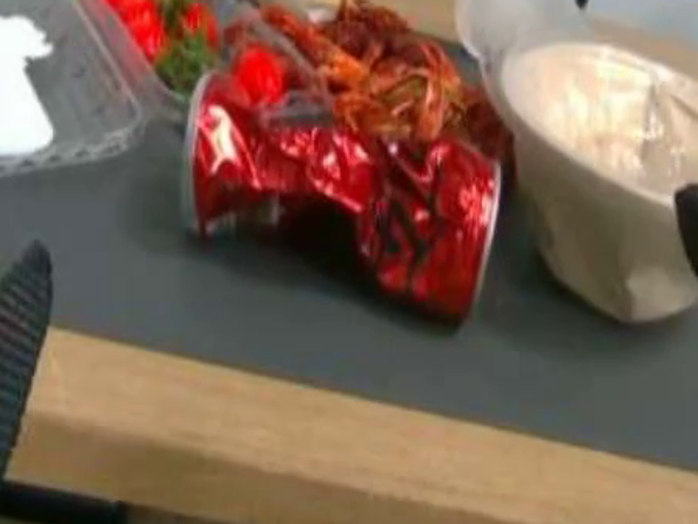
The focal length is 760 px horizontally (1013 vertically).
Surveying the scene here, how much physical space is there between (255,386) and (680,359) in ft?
0.644

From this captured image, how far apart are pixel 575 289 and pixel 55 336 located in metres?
0.231

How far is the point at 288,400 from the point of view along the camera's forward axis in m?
0.256

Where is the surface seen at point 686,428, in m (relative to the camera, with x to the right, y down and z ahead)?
(0.131, 0.048, 0.309)

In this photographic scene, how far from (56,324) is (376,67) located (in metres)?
0.271

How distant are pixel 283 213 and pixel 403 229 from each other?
0.048 m

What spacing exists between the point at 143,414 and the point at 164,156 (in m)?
0.135

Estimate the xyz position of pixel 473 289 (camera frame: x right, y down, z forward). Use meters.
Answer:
(0.048, 0.008, 0.298)

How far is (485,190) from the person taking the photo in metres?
0.296

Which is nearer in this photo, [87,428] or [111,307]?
[87,428]

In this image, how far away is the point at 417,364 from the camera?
289mm

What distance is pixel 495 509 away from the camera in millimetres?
249

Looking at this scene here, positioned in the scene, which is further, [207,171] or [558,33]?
[558,33]

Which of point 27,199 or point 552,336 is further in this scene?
point 552,336

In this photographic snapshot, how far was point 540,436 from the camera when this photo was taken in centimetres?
28.1

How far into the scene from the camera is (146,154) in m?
0.340

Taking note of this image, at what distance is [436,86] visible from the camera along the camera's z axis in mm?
430

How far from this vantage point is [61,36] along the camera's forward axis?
38.1 centimetres

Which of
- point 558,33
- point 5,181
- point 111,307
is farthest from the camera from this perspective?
point 558,33

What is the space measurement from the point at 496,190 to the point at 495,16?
28.0 cm

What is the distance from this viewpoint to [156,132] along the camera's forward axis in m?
0.356

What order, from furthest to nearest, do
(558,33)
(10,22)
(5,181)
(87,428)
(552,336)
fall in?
1. (558,33)
2. (10,22)
3. (552,336)
4. (5,181)
5. (87,428)

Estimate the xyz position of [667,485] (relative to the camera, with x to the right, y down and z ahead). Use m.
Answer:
(0.112, 0.059, 0.281)
